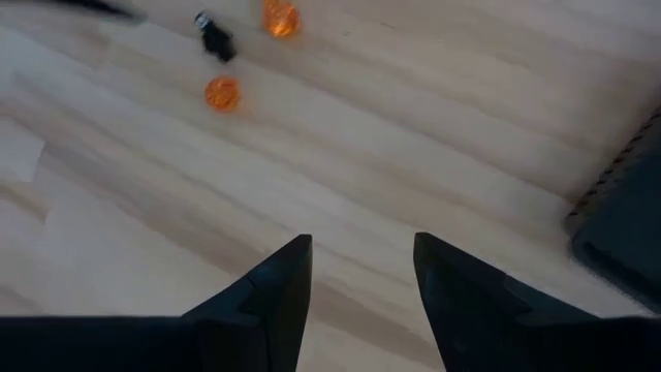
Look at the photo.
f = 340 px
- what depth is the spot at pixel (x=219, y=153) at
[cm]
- 23.9 cm
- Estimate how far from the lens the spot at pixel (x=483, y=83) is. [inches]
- 7.9 in
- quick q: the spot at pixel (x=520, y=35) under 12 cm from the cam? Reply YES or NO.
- NO
